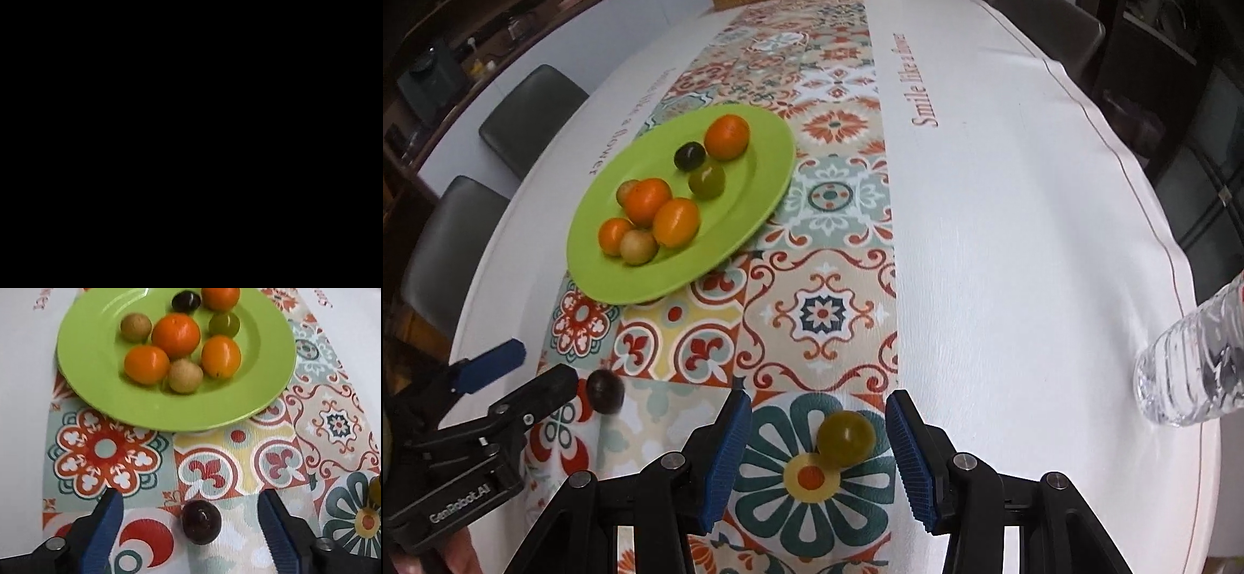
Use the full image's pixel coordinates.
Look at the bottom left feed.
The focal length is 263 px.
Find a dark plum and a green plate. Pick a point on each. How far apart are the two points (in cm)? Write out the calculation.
Dark plum: at (201, 521), depth ≈ 14.6 cm
Green plate: at (92, 374), depth ≈ 19.4 cm
Gap in the image plane ≈ 12.7 cm
Depth gap = 19.4 − 14.6 = 4.8 cm
Total distance = √(gap in the image plane² + depth gap²) = √(12.7² + 4.8²) = 13.6 cm
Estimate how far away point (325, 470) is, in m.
0.192
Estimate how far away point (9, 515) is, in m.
0.152
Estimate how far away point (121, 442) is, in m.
0.188
